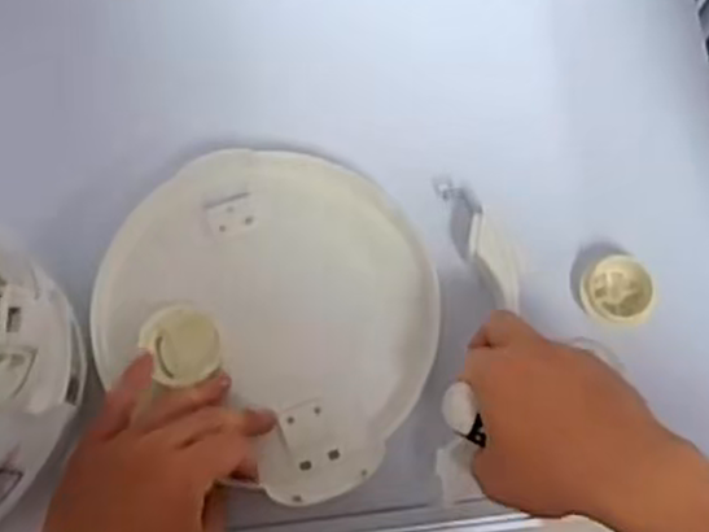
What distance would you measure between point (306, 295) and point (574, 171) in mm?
196

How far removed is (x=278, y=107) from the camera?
2.247ft

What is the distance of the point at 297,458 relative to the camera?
0.59 meters

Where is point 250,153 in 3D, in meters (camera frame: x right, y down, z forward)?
(-0.067, -0.072, 0.643)

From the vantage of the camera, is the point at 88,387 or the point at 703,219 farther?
the point at 703,219

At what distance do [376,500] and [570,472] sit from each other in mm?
157

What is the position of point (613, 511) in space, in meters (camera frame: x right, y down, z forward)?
(0.119, 0.113, 0.456)

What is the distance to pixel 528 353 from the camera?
524 mm

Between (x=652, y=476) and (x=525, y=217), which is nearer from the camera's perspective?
(x=652, y=476)

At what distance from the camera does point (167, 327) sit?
616 millimetres

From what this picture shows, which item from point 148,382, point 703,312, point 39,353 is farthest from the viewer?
point 703,312

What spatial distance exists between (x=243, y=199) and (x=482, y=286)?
0.16 m

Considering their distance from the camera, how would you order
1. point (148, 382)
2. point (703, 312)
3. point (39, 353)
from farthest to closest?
1. point (703, 312)
2. point (148, 382)
3. point (39, 353)

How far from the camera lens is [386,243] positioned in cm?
63.2

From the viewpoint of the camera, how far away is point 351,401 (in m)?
0.61

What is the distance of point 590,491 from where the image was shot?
46.2cm

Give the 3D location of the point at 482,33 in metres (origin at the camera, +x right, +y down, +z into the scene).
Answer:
(0.086, -0.156, 0.666)

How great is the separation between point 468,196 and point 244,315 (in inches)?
6.41

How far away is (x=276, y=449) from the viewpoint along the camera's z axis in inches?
23.33

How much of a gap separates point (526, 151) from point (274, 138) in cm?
17.2

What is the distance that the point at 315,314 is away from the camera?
2.059 feet

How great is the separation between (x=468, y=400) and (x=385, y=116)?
0.23 m

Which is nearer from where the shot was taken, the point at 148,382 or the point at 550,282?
the point at 148,382
